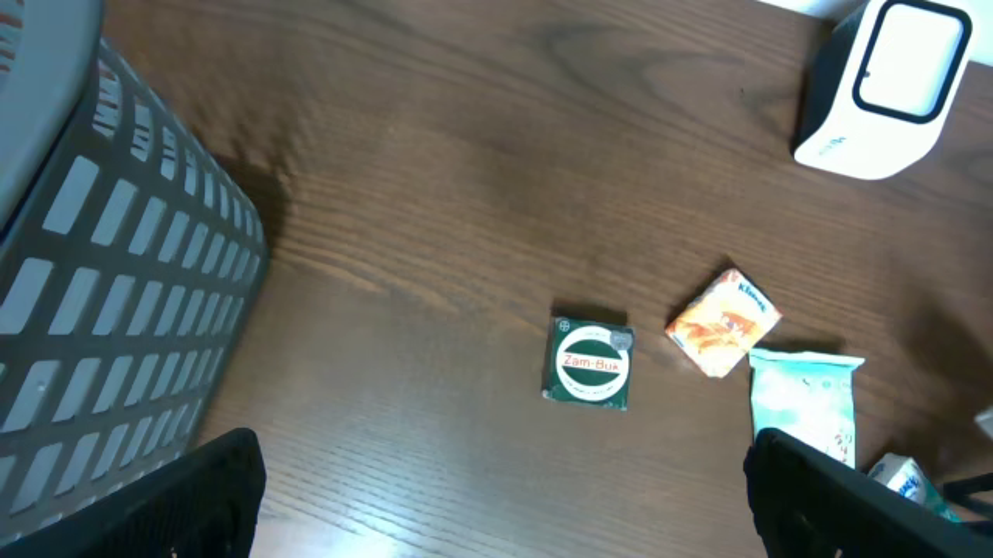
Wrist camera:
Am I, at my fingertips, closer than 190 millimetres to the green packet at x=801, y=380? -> No
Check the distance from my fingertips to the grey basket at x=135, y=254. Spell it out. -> Two hundred three millimetres
